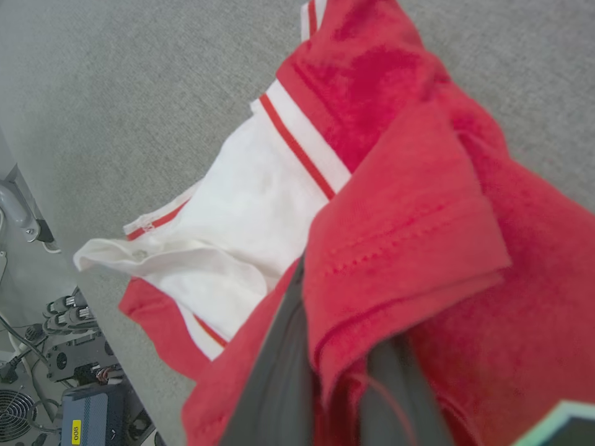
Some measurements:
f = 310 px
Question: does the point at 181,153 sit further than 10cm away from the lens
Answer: yes

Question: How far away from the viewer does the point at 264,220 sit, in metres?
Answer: 0.122m

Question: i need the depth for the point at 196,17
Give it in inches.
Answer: 7.4in

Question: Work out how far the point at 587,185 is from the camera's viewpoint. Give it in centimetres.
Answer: 9.0cm

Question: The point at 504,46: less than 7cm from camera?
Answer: no

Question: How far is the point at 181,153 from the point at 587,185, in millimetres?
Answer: 185mm

